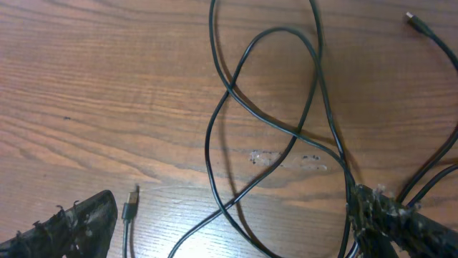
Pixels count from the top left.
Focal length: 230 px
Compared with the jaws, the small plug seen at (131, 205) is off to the left.
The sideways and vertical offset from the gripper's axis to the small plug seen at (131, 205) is 11.3 centimetres to the left and 12.4 centimetres down.
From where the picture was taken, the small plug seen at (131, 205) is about 27.1 centimetres away.
